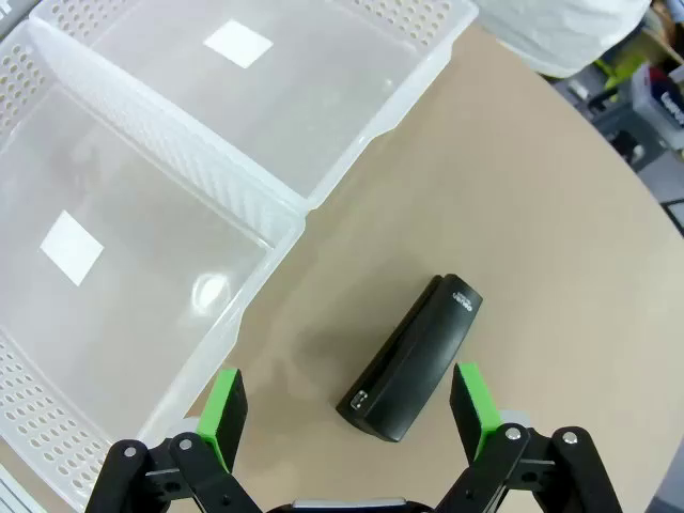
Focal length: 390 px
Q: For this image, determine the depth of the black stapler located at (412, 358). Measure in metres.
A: That's 0.222 m.
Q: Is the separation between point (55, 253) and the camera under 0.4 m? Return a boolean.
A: True
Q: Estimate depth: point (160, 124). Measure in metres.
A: 0.194 m.
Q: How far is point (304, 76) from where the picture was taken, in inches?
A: It's about 11.0 in away.
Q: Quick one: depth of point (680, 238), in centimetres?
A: Depth: 32.8 cm.
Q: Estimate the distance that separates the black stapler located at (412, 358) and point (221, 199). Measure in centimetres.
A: Roughly 15.4 cm in a straight line.
